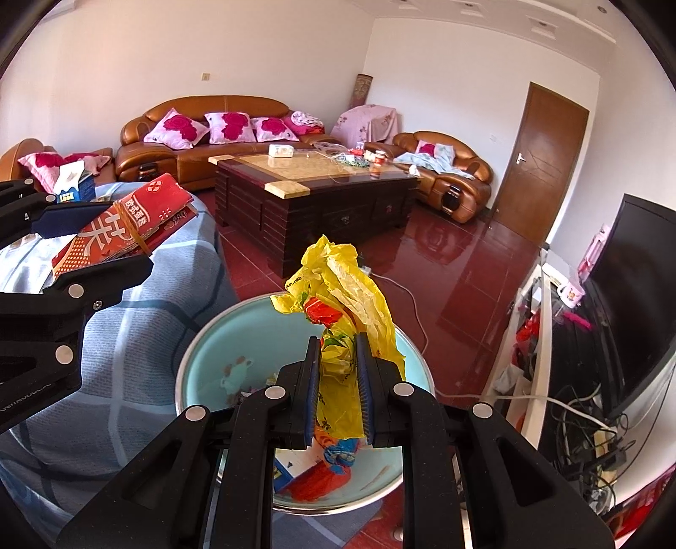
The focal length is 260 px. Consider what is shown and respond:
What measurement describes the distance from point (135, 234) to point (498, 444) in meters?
0.161

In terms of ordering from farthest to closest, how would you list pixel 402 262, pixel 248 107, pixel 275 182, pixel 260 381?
1. pixel 248 107
2. pixel 402 262
3. pixel 275 182
4. pixel 260 381

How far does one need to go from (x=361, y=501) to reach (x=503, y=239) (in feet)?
10.012

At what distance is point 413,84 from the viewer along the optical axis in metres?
2.867

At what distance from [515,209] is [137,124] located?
169.90 inches

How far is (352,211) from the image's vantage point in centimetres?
134.7

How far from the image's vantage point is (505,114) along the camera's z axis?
2277mm

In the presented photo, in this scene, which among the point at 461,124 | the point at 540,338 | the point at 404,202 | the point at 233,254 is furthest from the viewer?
the point at 461,124

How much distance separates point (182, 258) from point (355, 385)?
0.244 meters

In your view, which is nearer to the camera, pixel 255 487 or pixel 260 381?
pixel 255 487

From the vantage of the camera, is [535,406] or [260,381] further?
[535,406]

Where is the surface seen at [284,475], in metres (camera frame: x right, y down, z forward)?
(-0.049, 0.196, 0.200)

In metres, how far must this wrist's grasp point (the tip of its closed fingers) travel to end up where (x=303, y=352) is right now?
0.192

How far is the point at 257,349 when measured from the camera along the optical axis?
276 mm

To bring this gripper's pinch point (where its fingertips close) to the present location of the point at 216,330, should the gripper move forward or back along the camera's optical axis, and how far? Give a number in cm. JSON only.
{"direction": "forward", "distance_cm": 8.7}

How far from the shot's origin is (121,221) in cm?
9.7

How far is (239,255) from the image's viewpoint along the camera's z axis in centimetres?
128.3

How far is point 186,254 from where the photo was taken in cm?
26.1

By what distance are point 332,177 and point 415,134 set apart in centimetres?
233.5

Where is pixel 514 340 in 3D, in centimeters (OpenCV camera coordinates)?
(80.2, 27.9, 93.4)

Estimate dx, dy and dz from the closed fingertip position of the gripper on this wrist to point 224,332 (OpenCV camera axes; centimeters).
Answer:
(-10.3, 1.4, 9.4)

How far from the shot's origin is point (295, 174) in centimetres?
116.9

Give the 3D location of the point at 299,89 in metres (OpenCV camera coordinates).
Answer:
(-0.452, -2.462, 2.751)

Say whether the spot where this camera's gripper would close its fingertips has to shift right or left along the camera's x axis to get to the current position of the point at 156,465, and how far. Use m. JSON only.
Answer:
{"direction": "left", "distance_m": 0.047}

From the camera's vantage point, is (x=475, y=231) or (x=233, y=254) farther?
(x=475, y=231)

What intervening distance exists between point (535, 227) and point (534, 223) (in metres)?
0.059

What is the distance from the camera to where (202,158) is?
163.6 cm
